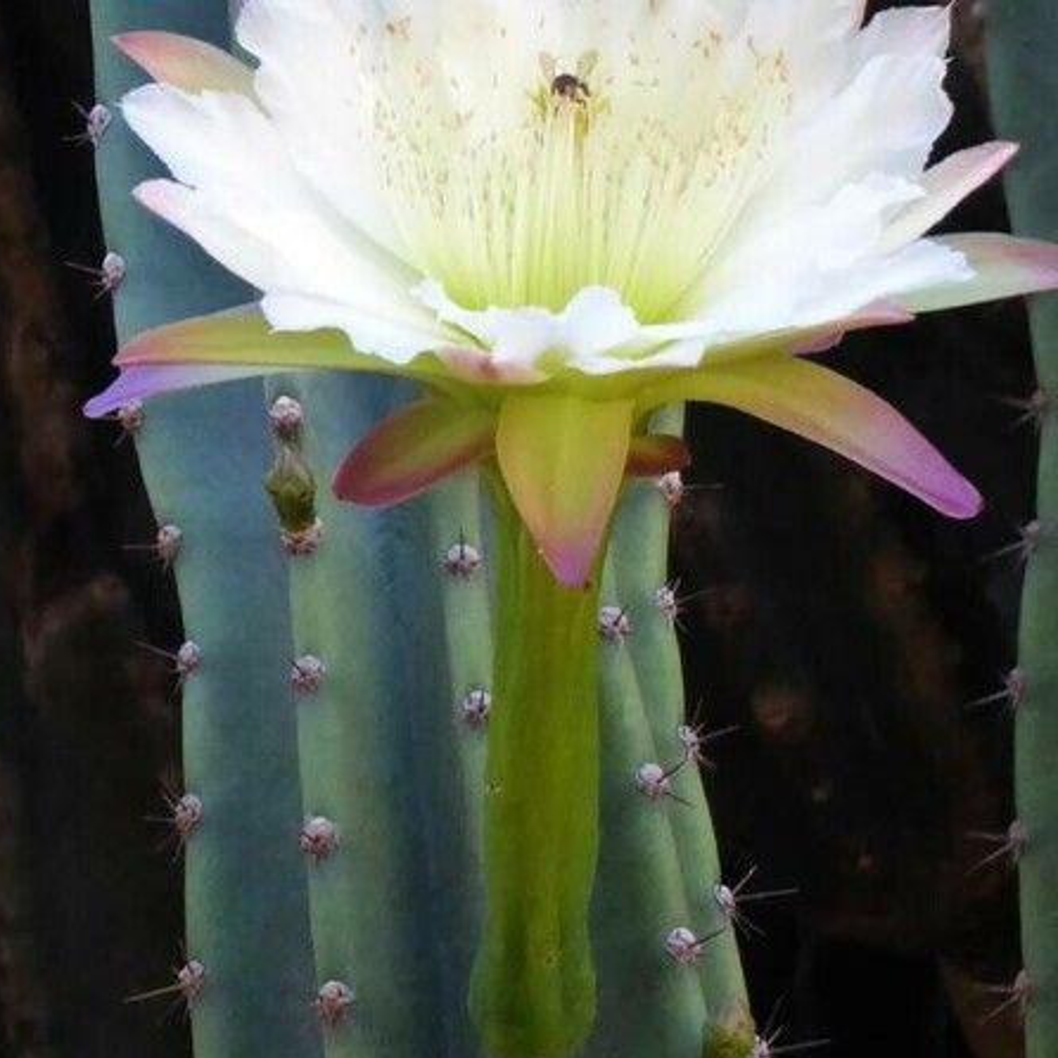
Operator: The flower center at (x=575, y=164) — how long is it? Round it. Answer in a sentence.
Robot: It's 0.06 m long.
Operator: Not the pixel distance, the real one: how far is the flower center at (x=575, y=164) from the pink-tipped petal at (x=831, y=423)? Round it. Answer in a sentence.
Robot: The distance is about 0.07 m.
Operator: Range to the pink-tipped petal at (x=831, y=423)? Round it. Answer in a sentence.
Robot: The depth is 0.49 m.
